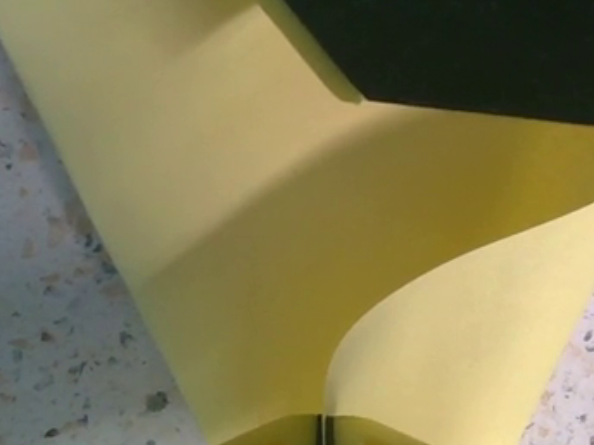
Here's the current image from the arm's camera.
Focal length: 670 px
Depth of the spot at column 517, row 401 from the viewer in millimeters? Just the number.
121
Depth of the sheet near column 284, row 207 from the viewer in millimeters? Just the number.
112
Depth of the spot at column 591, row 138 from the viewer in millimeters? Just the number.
115
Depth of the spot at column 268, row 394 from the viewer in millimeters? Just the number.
116
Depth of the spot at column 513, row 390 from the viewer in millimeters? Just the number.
119
